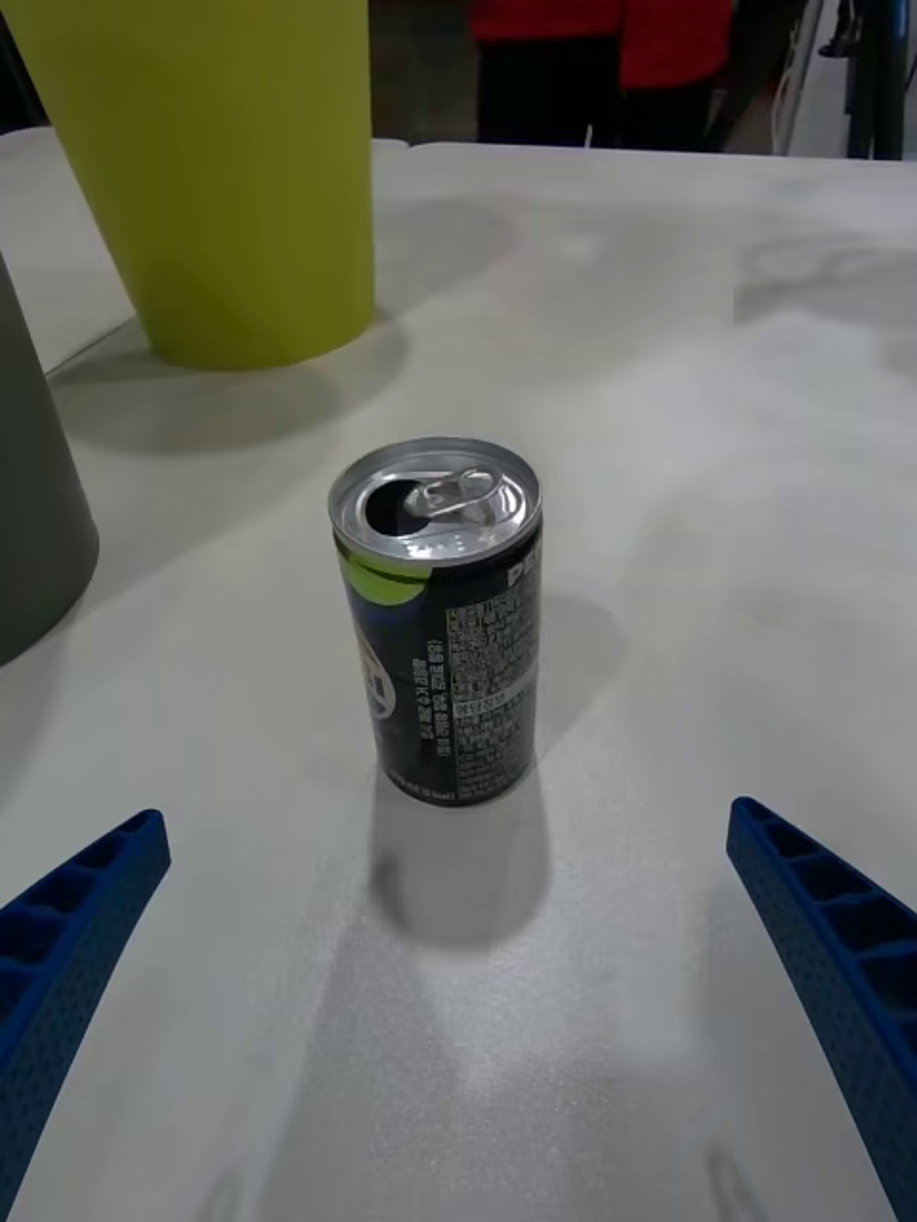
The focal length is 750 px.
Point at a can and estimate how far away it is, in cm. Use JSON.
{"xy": [440, 623], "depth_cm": 17.9}
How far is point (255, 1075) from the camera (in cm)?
18.9
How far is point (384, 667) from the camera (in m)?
0.196
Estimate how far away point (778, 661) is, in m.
0.277
